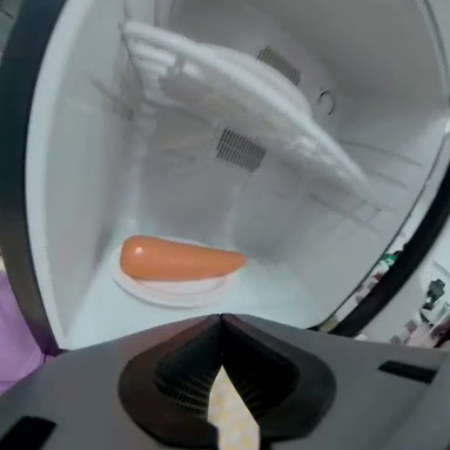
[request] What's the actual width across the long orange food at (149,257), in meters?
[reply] 0.044 m
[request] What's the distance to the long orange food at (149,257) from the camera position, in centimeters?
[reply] 18.2 cm
